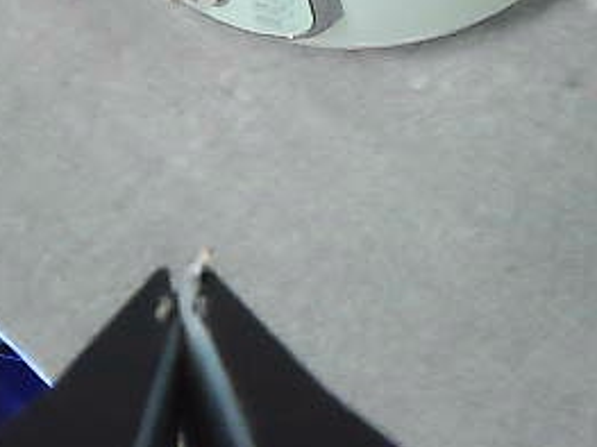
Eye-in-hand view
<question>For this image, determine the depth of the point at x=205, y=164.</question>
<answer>~481 millimeters</answer>
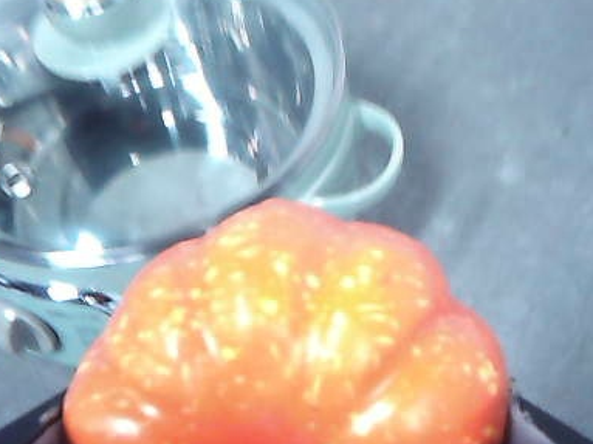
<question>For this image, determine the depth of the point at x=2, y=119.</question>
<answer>~449 millimeters</answer>
